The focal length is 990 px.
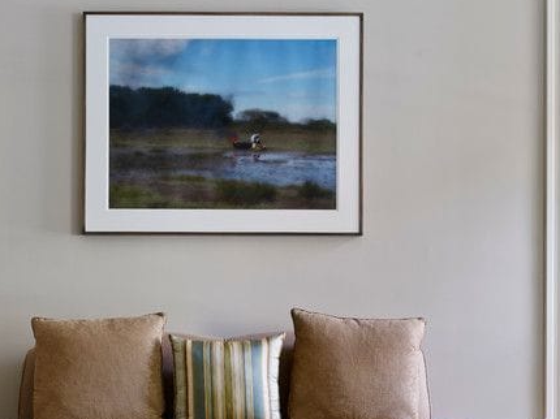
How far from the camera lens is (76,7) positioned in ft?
14.6

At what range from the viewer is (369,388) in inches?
153

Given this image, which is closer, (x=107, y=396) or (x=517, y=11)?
(x=107, y=396)

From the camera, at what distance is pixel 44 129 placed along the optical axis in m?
4.41

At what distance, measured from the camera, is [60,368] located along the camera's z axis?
3.86 meters

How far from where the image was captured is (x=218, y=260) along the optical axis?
4413 mm

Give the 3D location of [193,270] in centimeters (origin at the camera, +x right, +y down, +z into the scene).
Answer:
(-39, 27, 440)

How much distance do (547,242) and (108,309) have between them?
1971 millimetres

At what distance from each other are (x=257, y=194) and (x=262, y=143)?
0.74 feet

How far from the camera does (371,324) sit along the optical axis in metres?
4.04

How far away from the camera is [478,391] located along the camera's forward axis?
14.5 ft

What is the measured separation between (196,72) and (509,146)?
4.72 ft

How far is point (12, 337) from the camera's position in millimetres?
4329

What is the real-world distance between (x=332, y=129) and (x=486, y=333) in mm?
1138

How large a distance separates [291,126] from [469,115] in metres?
0.80

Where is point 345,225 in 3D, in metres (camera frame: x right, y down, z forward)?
(0.29, 0.08, 4.45)

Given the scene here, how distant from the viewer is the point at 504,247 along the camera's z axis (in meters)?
4.50

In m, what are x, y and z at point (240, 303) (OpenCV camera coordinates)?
(-0.18, 0.42, 4.40)

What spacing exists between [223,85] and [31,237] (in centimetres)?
109
